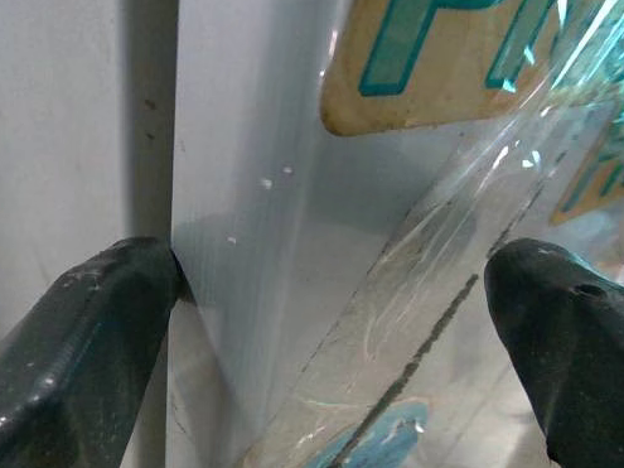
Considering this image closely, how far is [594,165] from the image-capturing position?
131 millimetres

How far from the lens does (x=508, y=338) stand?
0.090 metres

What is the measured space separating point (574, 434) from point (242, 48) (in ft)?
0.230

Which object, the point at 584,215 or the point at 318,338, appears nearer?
the point at 318,338

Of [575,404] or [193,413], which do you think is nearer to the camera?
[575,404]

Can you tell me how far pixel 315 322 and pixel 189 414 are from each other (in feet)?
0.126

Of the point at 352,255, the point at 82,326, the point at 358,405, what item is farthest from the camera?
the point at 358,405

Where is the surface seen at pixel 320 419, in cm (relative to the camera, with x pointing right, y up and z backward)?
(0.2, -4.1, -11.2)

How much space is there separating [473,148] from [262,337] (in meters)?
0.049

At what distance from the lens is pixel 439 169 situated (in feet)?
0.285

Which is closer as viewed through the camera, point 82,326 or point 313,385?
point 82,326

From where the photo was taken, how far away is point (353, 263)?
3.42 inches

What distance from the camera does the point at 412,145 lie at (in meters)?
0.078

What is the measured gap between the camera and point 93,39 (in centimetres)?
8.4

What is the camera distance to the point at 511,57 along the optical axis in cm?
8.1

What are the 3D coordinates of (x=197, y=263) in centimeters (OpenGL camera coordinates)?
(-1.9, -0.5, -8.7)

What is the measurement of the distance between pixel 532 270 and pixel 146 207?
0.069m

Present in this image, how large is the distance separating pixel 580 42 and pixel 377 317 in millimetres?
63

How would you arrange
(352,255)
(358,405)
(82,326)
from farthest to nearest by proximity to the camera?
(358,405), (352,255), (82,326)

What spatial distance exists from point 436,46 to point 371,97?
1.1cm

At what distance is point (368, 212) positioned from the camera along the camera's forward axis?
0.081 metres

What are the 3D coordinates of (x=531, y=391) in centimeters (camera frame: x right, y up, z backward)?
(3.6, -2.6, -8.5)

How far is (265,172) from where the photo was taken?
0.228 feet
